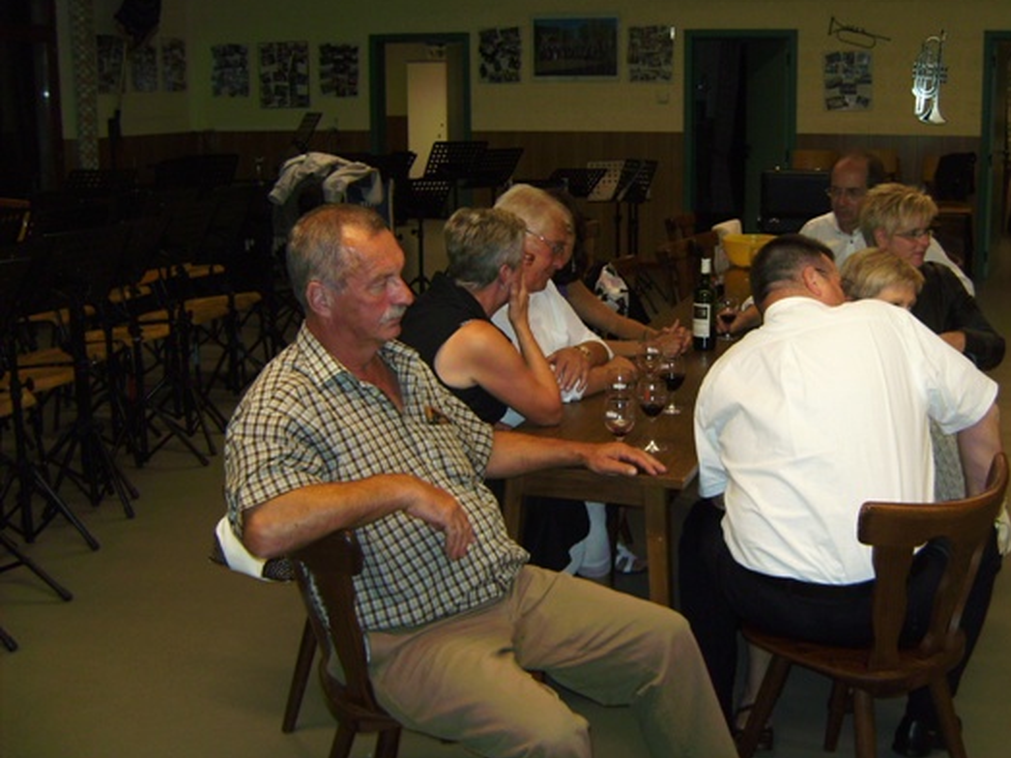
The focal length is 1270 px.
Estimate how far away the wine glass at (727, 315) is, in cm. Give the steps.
Edge pixels: (731, 297), (722, 337)
Actual size ~ 14.1 cm
Apparent size = sqrt((731 - 722)**2 + (337 - 297)**2) = 41 px
Depth = focal length * actual size / apparent size = 1270 * 14.1 / 41 = 436.8 cm
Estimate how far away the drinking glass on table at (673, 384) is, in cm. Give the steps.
Edge pixels: (672, 356), (674, 415)
Actual size ~ 15.2 cm
Apparent size = sqrt((674 - 672)**2 + (415 - 356)**2) = 59 px
Depth = focal length * actual size / apparent size = 1270 * 15.2 / 59 = 327.2 cm
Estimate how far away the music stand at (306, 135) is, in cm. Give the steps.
Edge pixels: (314, 111), (296, 153)
Actual size ~ 42.7 cm
Apparent size = sqrt((314 - 296)**2 + (153 - 111)**2) = 46 px
Depth = focal length * actual size / apparent size = 1270 * 42.7 / 46 = 1178.9 cm
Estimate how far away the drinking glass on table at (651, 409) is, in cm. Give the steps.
Edge pixels: (652, 374), (652, 454)
Actual size ~ 19.5 cm
Apparent size = 454 - 374 = 80 px
Depth = focal length * actual size / apparent size = 1270 * 19.5 / 80 = 309.6 cm
